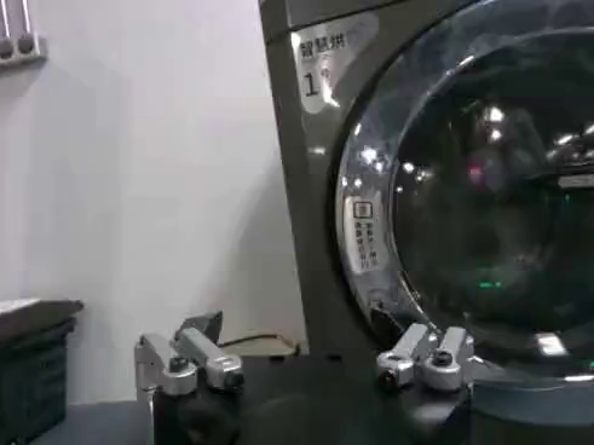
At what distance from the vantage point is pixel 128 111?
1.444m

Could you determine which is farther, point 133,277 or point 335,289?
point 133,277

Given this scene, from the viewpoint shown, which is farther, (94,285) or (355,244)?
(94,285)

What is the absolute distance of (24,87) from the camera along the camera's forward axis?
152.8 centimetres

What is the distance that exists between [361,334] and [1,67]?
5.740 ft

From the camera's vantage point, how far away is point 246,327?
1415 mm

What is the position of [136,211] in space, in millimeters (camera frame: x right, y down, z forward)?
(-606, -43, 1473)

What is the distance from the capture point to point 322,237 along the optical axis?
22.67 inches

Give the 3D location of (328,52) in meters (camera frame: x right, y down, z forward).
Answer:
(0.043, -0.234, 0.550)

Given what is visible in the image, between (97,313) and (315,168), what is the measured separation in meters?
1.347

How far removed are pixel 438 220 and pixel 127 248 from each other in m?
1.268

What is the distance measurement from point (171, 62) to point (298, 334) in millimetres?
1054

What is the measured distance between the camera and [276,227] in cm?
136.4

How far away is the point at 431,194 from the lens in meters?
0.542

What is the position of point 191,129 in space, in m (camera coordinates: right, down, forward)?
(-0.374, -0.328, 1.398)

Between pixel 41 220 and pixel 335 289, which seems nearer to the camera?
pixel 335 289

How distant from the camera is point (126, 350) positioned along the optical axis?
152.8 cm

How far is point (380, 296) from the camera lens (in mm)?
526

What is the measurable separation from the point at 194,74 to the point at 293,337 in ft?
3.219

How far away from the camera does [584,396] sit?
49.4 cm

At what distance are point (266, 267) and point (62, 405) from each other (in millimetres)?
957
